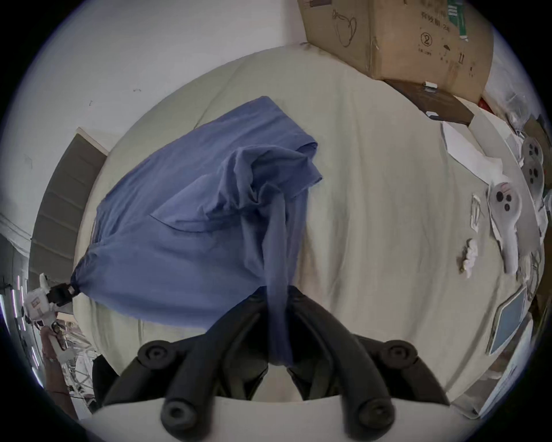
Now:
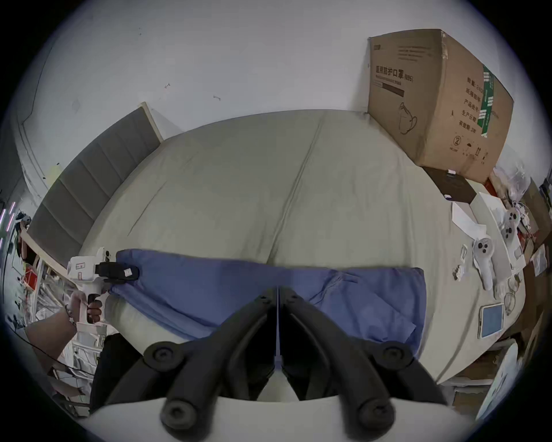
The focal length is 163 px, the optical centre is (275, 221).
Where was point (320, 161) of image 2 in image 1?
[217, 114]
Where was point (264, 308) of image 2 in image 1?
on the gripper
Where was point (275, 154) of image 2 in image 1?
[174, 128]
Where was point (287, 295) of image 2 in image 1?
on the gripper
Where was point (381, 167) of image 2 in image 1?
[309, 90]
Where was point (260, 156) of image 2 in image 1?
[161, 138]
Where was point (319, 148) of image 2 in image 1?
[223, 98]
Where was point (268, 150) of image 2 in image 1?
[170, 126]
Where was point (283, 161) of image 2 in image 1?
[178, 133]
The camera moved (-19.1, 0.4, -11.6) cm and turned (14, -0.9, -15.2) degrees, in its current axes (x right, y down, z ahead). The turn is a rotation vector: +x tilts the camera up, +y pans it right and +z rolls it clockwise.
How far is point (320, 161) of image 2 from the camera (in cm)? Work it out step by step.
Same point in image 1: (217, 114)
Lens distortion: too large to triangulate
Estimated depth: about 43.9 cm
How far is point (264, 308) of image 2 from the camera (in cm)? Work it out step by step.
Same point in image 1: it moves with the camera, so can't triangulate
Estimated depth: about 8.0 cm
